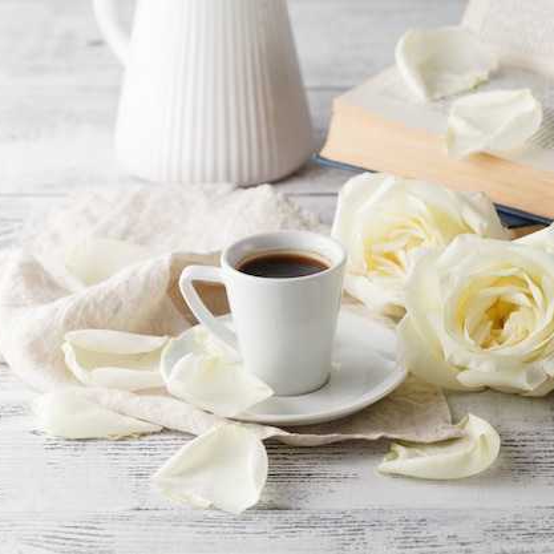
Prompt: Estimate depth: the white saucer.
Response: 81.2 centimeters

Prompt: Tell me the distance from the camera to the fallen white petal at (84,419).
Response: 78.8 centimeters

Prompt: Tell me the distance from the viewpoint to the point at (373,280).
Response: 86.2 centimeters

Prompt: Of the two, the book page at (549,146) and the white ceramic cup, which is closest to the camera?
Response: The white ceramic cup

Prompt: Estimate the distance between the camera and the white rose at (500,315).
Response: 81.1 centimeters

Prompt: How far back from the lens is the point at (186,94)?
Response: 102.5 centimeters

